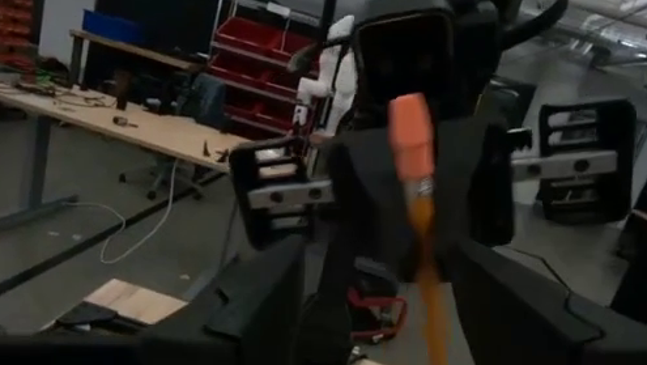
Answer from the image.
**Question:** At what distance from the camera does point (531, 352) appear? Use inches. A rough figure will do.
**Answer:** 3 in.

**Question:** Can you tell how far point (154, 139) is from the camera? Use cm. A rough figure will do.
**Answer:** 216 cm.

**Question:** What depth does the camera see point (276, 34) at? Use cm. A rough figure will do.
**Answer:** 452 cm.

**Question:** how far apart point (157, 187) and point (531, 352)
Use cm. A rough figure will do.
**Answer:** 386 cm.

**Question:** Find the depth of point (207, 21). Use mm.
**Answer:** 4695 mm.

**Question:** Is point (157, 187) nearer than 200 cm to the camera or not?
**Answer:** No.

